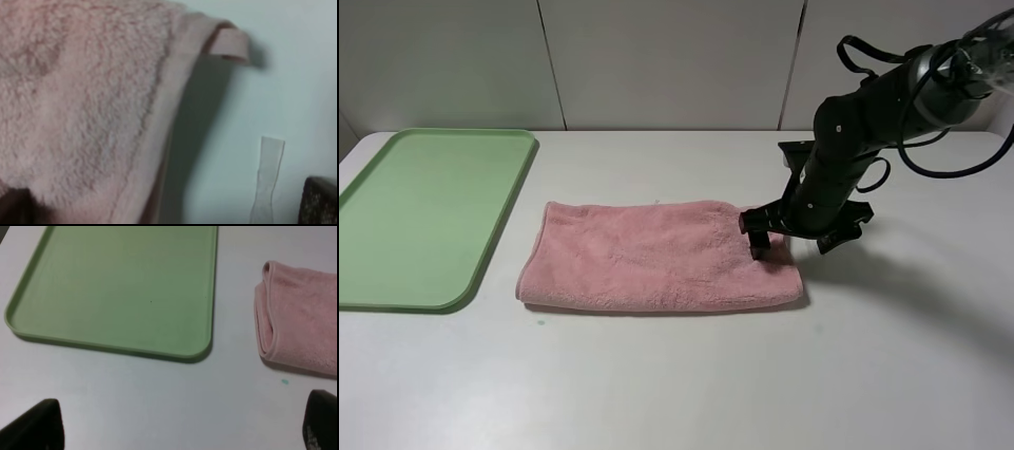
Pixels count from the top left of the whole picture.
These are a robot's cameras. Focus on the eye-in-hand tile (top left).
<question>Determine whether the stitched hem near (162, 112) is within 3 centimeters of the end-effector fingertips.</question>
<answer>No</answer>
